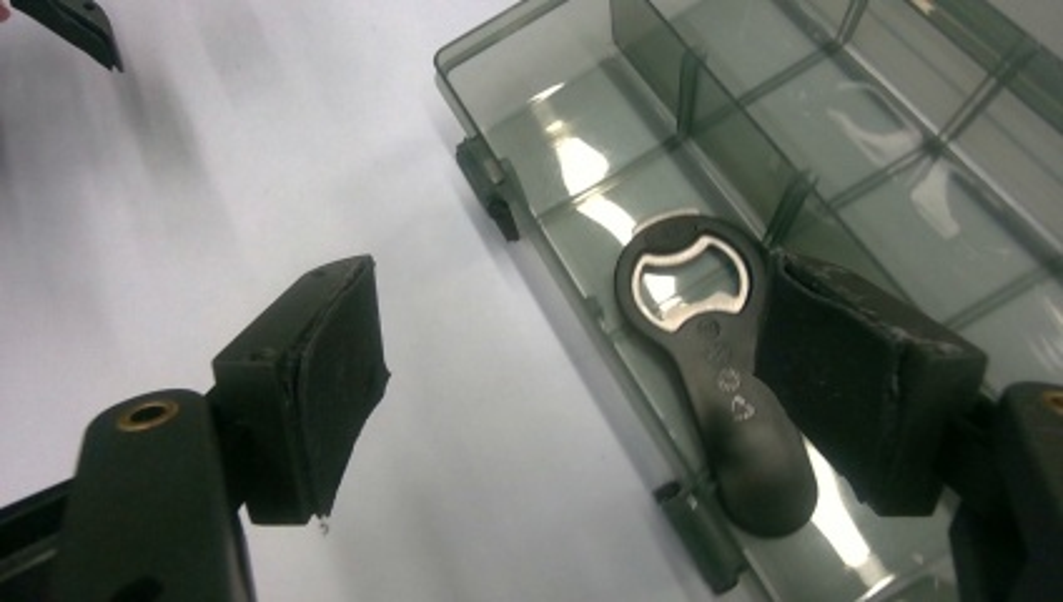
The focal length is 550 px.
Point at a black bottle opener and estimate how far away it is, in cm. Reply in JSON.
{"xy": [705, 332], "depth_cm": 16.4}
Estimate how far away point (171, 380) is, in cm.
20.6
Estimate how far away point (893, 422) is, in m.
0.072
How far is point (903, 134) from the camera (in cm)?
17.7
